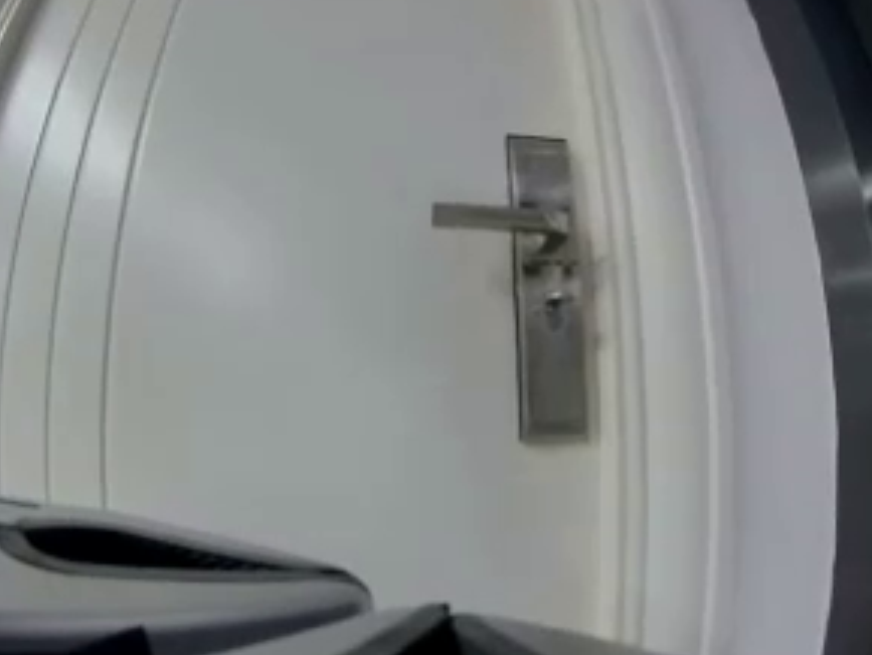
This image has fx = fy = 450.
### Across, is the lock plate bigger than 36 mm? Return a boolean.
True

